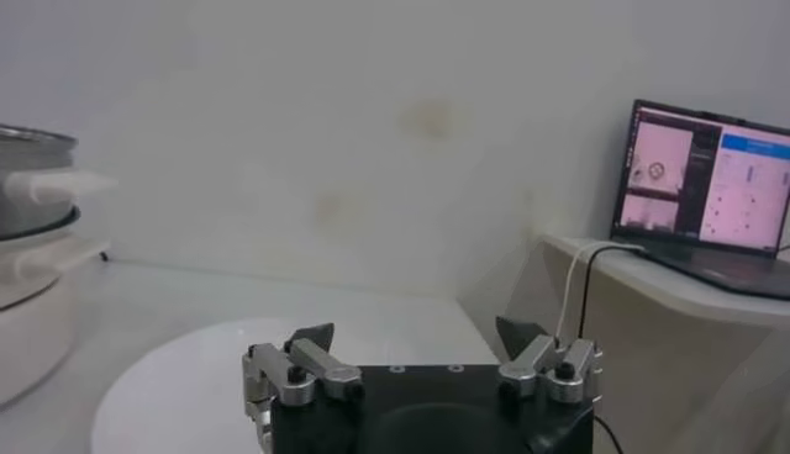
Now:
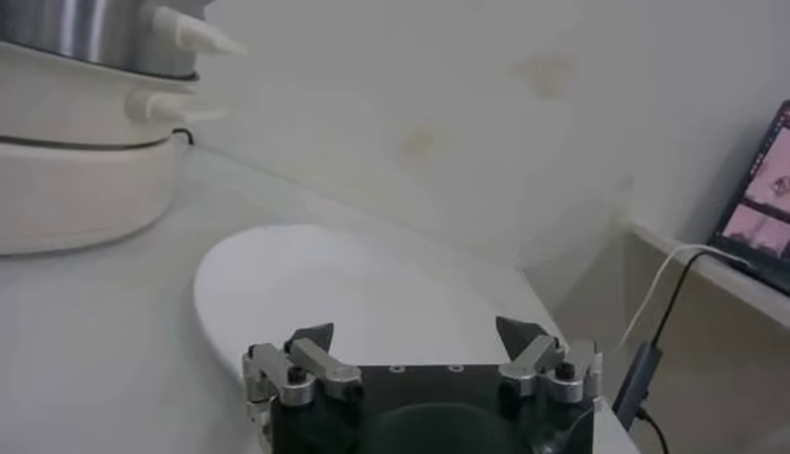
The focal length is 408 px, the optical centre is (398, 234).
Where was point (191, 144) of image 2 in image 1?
[106, 261]
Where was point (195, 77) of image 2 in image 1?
[75, 216]
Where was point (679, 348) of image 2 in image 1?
[618, 334]
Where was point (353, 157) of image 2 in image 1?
[270, 235]
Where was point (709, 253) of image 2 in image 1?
[606, 248]
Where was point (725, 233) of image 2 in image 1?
[622, 223]
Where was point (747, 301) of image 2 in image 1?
[637, 289]
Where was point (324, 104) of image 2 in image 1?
[229, 193]
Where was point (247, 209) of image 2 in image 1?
[166, 318]
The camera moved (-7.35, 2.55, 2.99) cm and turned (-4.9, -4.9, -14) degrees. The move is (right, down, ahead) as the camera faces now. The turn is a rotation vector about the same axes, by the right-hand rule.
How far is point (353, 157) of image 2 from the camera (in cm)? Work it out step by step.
Match in image 1: (270, 235)
Lens distortion: small
Without the rotation = (270, 235) rotated by (4.9, 4.9, 14) degrees = (314, 174)
Disparity in x = 314 - 353 = -39 px
Pixels from centre = 314 - 398 = -84 px
Depth = (focal length · move right - pixels from centre · move ahead) / disparity = (408 · (-7.35) - (-84) · 2.99) / (-39) = (-2998.8 - (-251.16)) / (-39) = -2747.64 / (-39) = 70.5 cm
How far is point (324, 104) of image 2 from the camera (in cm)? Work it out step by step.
Match in image 1: (229, 193)
Lens distortion: small
Without the rotation = (229, 193) rotated by (4.9, 4.9, 14) degrees = (285, 124)
Disparity in x = 285 - 324 = -39 px
Pixels from centre = 285 - 398 = -113 px
Depth = (focal length · move right - pixels from centre · move ahead) / disparity = (408 · (-7.35) - (-113) · 2.99) / (-39) = (-2998.8 - (-337.87)) / (-39) = -2660.93 / (-39) = 68.2 cm
